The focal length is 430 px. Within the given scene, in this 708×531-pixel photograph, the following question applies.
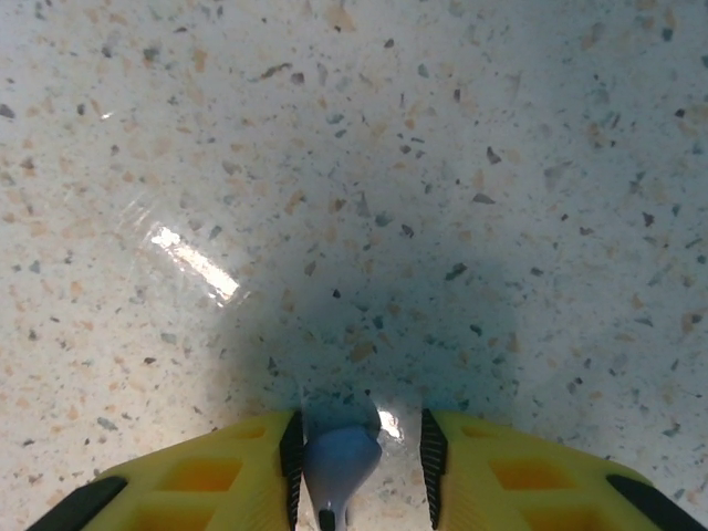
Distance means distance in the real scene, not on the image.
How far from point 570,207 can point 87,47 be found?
0.088 metres

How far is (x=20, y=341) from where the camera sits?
0.292ft

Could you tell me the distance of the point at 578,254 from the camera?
8.0 cm

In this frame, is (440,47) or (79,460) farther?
(79,460)

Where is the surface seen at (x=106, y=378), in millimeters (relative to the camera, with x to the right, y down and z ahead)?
(-53, 23, 91)

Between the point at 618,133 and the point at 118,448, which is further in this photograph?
the point at 118,448

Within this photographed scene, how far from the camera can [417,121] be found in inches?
2.92

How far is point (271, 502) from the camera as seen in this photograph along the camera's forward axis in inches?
2.58

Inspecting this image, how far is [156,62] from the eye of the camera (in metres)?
0.073

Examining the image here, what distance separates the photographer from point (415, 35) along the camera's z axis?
0.231ft

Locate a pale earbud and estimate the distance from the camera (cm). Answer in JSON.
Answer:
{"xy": [340, 456], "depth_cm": 8.5}

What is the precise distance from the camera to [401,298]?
0.084m

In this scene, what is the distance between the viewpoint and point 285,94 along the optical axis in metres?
0.074

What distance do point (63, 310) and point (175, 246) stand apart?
2.8cm

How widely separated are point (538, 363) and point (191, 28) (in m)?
0.088

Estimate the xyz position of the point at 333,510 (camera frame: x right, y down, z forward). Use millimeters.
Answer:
(-4, 47, 84)
